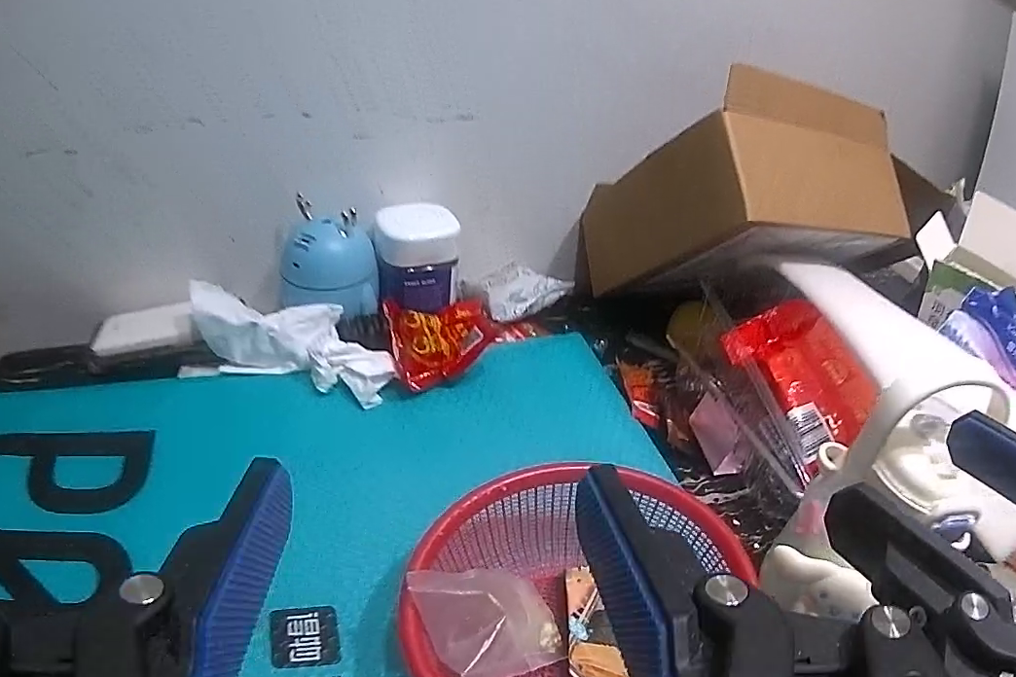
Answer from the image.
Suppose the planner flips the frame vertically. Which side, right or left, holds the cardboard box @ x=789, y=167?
Right.

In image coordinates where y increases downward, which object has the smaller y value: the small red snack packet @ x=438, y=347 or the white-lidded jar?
The white-lidded jar.

